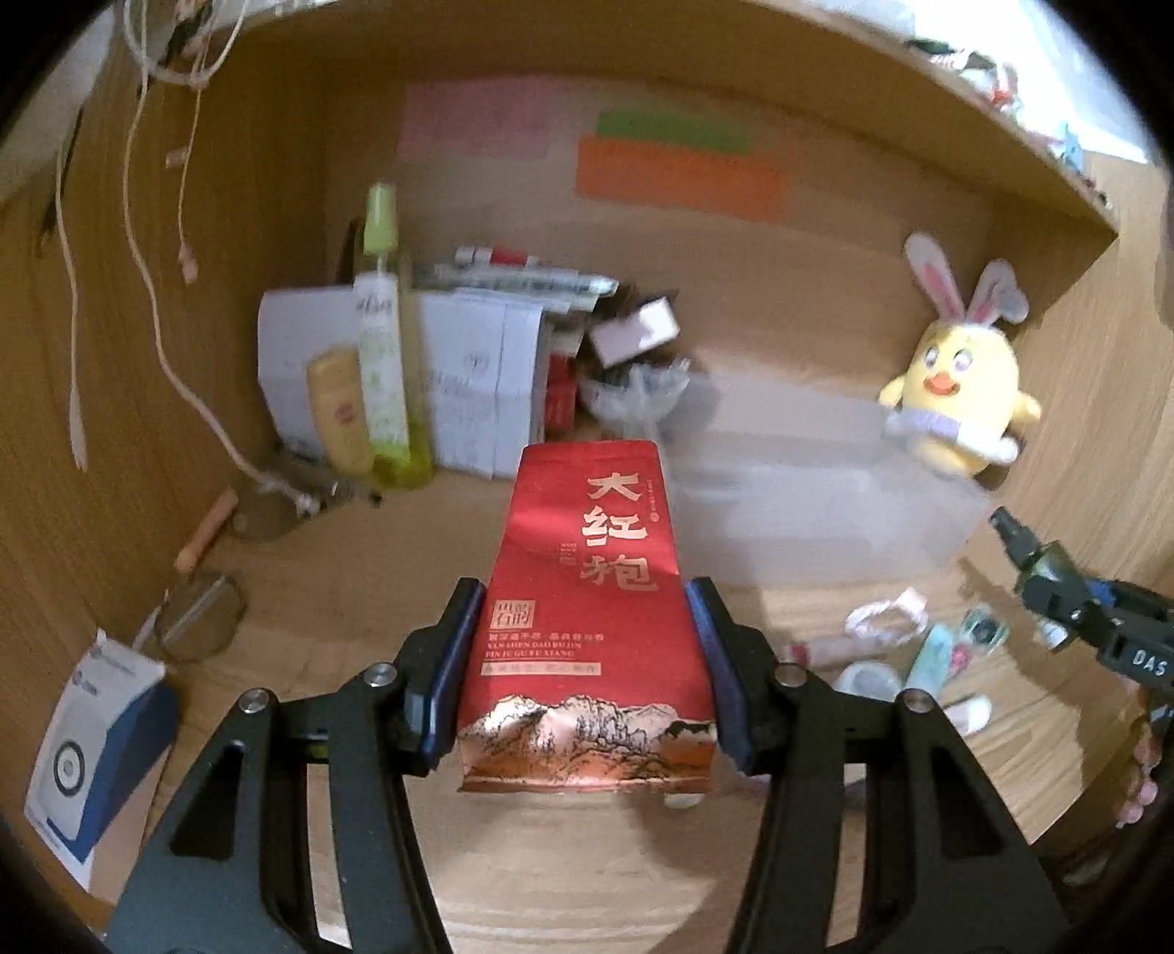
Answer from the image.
If I add a logo on one half, which half keeps it off the bottle at x=389, y=356, right or left?
[A] right [B] left
=> A
Scanning the photo from the right edge inward, does the red packet at x=585, y=680 show up later than the bottle at x=389, y=356?
[A] no [B] yes
=> A
